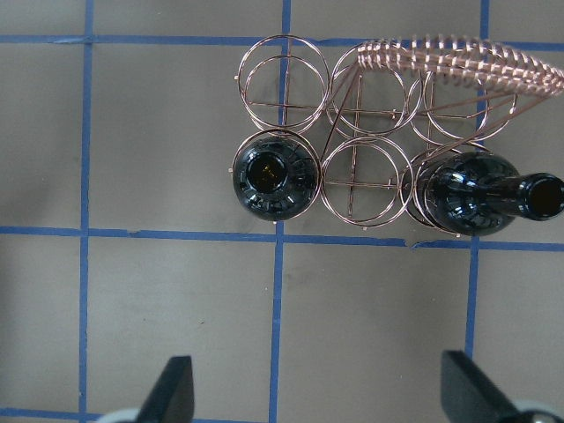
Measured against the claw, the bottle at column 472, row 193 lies right.
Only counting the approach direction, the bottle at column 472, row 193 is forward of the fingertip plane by 6 inches.
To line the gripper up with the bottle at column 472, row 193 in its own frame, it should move 5 inches to the right and 2 inches up.
